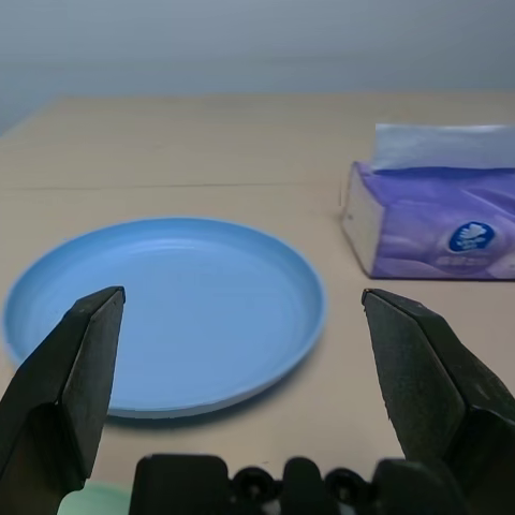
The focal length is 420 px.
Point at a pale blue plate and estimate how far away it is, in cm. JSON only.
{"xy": [167, 311], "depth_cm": 26.6}
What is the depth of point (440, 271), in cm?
28.9
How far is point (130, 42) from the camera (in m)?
1.221
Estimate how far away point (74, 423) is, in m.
0.079
